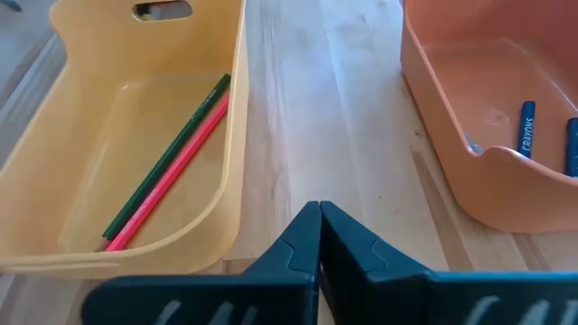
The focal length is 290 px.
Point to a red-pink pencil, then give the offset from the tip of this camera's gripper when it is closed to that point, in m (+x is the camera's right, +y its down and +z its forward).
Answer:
(170, 171), offset (-0.100, -0.013, 0.102)

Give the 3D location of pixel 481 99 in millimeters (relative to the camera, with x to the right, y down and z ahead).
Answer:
(153, -52, 236)

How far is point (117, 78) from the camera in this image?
0.885 ft

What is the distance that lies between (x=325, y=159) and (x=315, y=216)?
0.131m

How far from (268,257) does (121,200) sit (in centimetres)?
18.4

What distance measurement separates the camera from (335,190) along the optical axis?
0.666 ft

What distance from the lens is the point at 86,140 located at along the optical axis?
8.97 inches

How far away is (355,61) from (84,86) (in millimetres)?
236

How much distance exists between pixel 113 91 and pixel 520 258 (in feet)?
1.110

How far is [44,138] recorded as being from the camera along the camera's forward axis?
192mm

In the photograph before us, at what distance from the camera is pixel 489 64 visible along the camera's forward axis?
0.839 ft

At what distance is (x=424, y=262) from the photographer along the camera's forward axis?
17.2 centimetres

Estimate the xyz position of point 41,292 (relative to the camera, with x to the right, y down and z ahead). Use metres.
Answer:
(-0.153, 0.078, 0.176)

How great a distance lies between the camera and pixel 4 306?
17.3cm

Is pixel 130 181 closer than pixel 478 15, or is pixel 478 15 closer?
pixel 130 181

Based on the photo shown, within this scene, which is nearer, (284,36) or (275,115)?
(275,115)

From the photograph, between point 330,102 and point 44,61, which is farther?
point 44,61

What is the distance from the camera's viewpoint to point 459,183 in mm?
176
